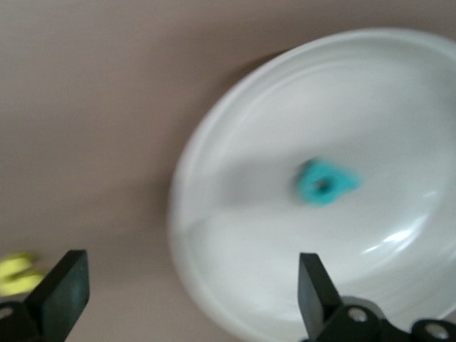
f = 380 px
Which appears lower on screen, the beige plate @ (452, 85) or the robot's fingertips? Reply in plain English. The robot's fingertips are lower in the photo.
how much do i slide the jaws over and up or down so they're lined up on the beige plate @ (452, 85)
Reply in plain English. Aligning the claw with the beige plate @ (452, 85) in the end effector's frame takes 135 mm right and 76 mm up.
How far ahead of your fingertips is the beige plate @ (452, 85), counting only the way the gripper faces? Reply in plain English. The along-axis distance from the fingertips to the beige plate @ (452, 85) works out to 44 mm.
